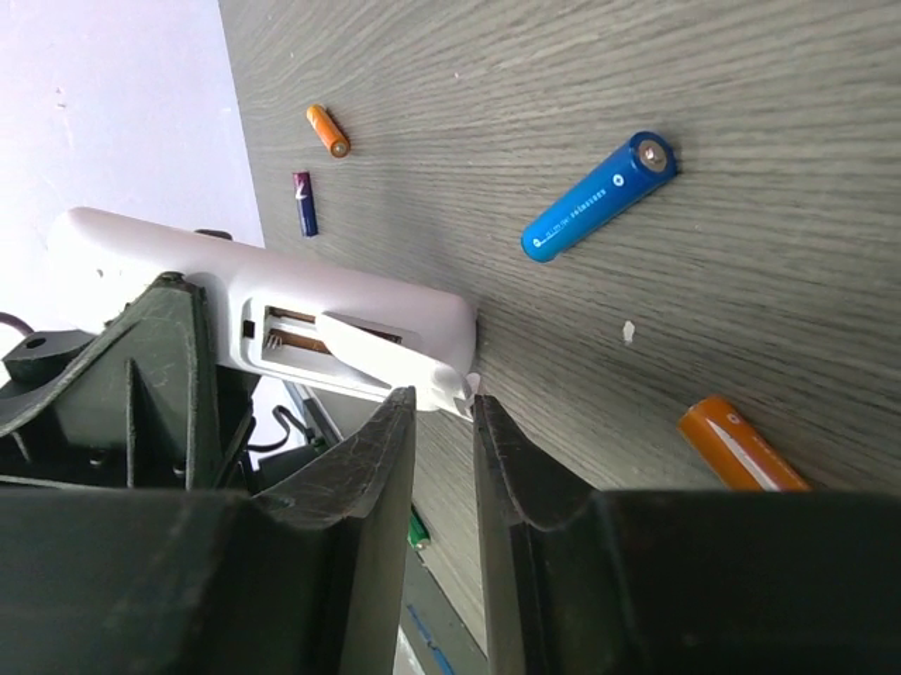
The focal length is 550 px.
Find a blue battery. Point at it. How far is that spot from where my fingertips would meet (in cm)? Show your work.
Where the fingertips would meet: pixel (442, 403), depth ≈ 14.9 cm
Blue battery: pixel (639, 168), depth ≈ 9.7 cm
Ahead = object depth - fingertip depth = 9.7 - 14.9 = -5.2 cm
Right of the fingertips ≈ 3.6 cm
Down from the fingertips ≈ -4.8 cm
Distance = √(ahead² + right² + down²) = √((-5.2)² + 3.6² + (-4.8)²) = 7.9 cm
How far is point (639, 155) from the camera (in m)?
0.098
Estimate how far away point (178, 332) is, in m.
0.170
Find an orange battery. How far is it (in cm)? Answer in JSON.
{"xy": [727, 442], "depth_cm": 9.4}
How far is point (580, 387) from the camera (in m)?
0.143
